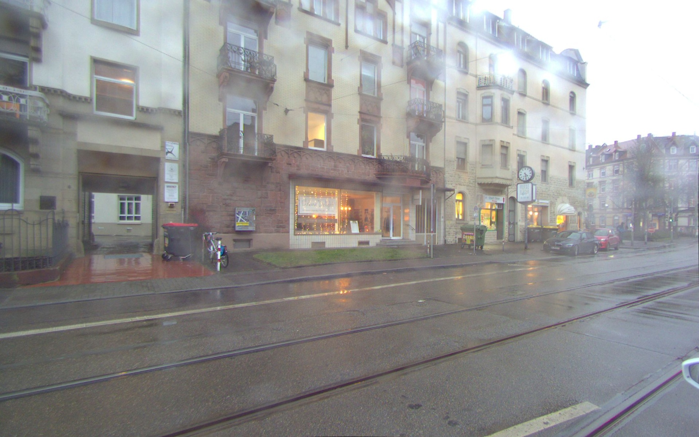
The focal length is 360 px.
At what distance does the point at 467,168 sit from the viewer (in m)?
26.2

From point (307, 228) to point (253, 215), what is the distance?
2.96m

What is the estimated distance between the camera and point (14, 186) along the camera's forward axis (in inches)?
499

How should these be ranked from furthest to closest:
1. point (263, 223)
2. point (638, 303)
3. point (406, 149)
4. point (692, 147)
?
point (692, 147), point (406, 149), point (263, 223), point (638, 303)

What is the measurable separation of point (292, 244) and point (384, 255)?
5.76 meters

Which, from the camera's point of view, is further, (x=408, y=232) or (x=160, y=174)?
(x=408, y=232)

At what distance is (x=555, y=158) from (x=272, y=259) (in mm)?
31203

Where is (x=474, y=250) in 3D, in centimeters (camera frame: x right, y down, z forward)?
(647, 150, 1904)

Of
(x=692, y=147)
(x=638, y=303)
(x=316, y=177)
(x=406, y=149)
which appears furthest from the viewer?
(x=692, y=147)

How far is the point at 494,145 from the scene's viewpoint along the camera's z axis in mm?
26238

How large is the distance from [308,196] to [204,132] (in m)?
5.78

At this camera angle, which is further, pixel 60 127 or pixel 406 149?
pixel 406 149

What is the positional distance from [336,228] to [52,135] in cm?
1251

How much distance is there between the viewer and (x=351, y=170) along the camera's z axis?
20.4 metres

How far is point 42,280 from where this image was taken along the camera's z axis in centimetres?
846

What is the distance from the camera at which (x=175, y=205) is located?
15.0 metres

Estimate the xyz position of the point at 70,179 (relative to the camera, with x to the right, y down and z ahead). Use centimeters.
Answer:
(-1026, -146, 1303)

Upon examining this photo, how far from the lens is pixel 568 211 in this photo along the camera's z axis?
33066 mm

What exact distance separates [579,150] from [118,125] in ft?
129

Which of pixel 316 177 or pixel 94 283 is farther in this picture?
pixel 316 177

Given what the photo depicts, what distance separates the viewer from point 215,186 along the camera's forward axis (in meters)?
16.2

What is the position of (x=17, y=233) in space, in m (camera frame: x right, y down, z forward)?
(-11.38, 0.41, 12.17)

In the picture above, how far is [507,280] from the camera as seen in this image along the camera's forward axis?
380 inches
